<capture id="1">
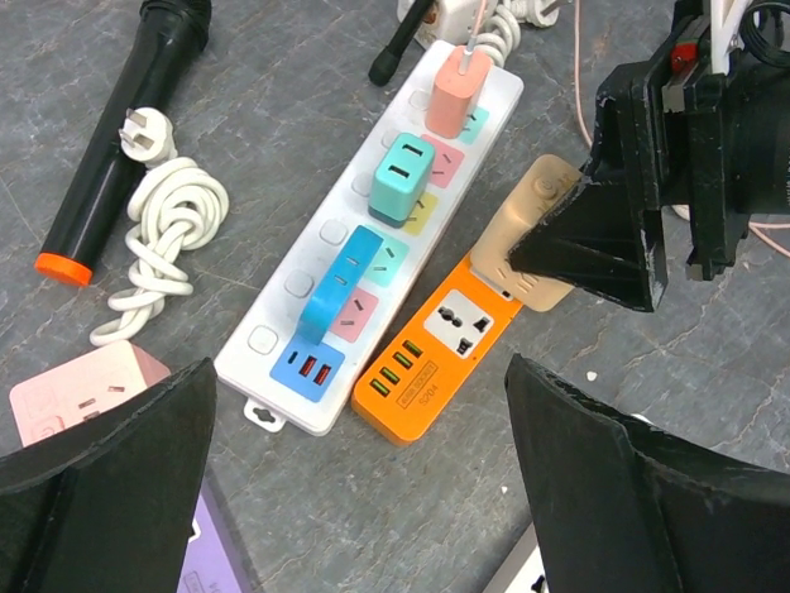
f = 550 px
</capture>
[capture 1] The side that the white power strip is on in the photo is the left.
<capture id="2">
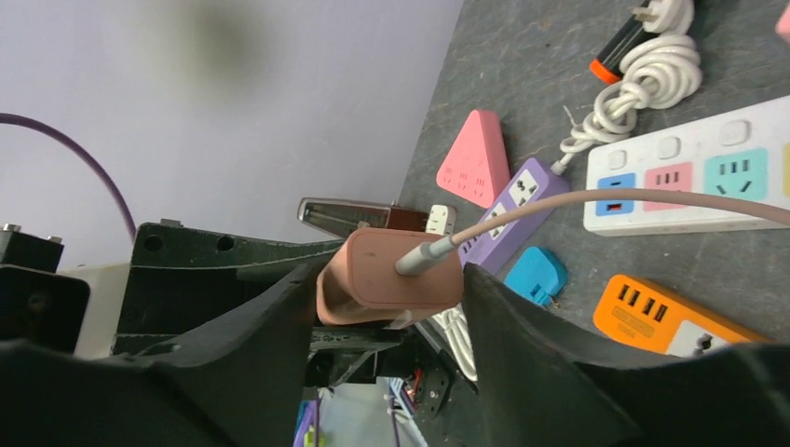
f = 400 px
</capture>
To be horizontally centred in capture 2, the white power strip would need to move left.
